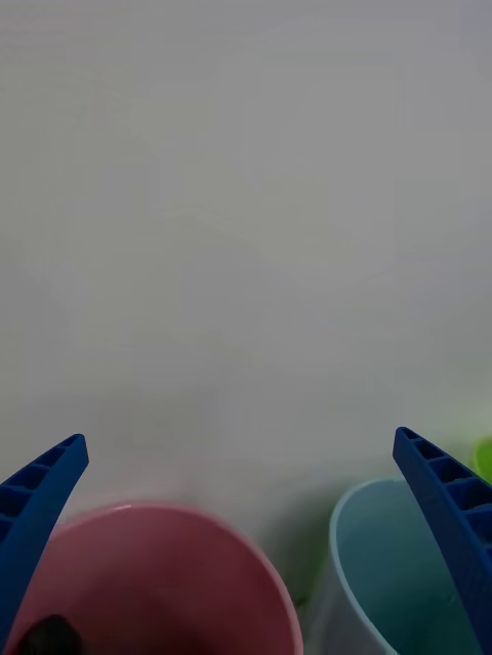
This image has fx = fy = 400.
Operator: Tell me: the spot at (77, 376) or the spot at (443, 254), which is nearer the camera?
Robot: The spot at (77, 376), by the look of it.
Operator: Which sits in front relative to the camera, the spot at (450, 34) or the spot at (292, 587)?
Robot: Closer: the spot at (450, 34)
Operator: How far back from the lens is the spot at (83, 286) in millimetres?
Robot: About 203 millimeters from the camera.
Operator: Depth estimate for the spot at (163, 453), please. Give it in millimetres.
Robot: About 271 millimeters from the camera.
Operator: Report the depth value at the spot at (47, 563). Give it in millimetres.
Robot: Approximately 238 millimeters.
